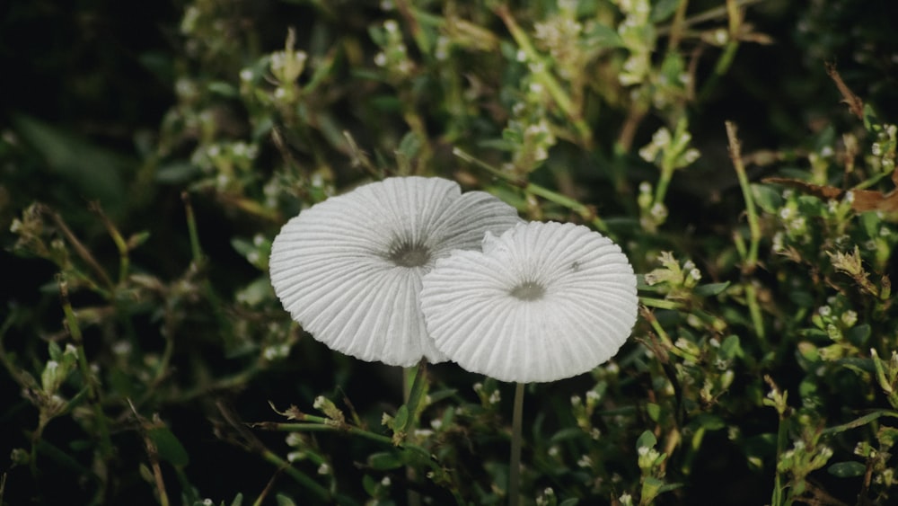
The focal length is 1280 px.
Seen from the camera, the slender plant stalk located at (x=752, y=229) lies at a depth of 16cm.
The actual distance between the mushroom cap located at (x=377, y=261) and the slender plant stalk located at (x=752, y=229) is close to 5cm.
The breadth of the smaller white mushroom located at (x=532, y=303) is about 2cm.
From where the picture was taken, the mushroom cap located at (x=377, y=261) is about 14cm away.
